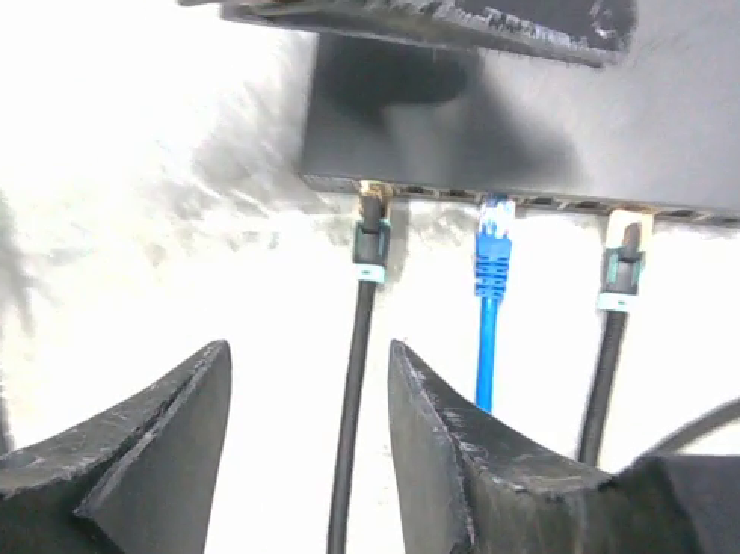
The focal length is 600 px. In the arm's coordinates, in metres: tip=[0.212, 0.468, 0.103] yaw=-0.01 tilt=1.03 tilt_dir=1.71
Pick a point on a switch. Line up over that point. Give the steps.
Switch: pixel (678, 106)
Where the gripper would land: (356, 361)
Offset right in the picture ≈ 0.107 m
Offset up in the picture ≈ 0.081 m
Picture right, in the arm's axes = (cos(yaw), sin(yaw)) = (cos(-0.01), sin(-0.01)) = (1.000, -0.010)
Picture up, in the arm's axes = (-sin(yaw), cos(yaw)) = (0.010, 1.000)
Move = offset right · picture right + offset up · picture up = 0.107 · (1.000, -0.010) + 0.081 · (0.010, 1.000) = (0.108, 0.080) m
New position = tip + move = (0.212, 0.468) + (0.108, 0.080) = (0.320, 0.548) m
Length of the move = √(0.108² + 0.080²) = 0.134 m
Lined up before moving (within 0.02 m)? 0.134 ≥ 0.02, so no
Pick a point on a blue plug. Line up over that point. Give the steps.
Blue plug: pixel (491, 249)
Where the gripper would land: (356, 361)
Offset right in the picture ≈ 0.048 m
Offset up in the picture ≈ 0.038 m
Picture right, in the arm's axes = (cos(yaw), sin(yaw)) = (cos(-0.01), sin(-0.01)) = (1.000, -0.010)
Picture up, in the arm's axes = (-sin(yaw), cos(yaw)) = (0.010, 1.000)
Move = offset right · picture right + offset up · picture up = 0.048 · (1.000, -0.010) + 0.038 · (0.010, 1.000) = (0.048, 0.038) m
New position = tip + move = (0.212, 0.468) + (0.048, 0.038) = (0.260, 0.506) m
Length of the move = √(0.048² + 0.038²) = 0.061 m
Lined up before moving (within 0.02 m)? 0.061 ≥ 0.02, so no
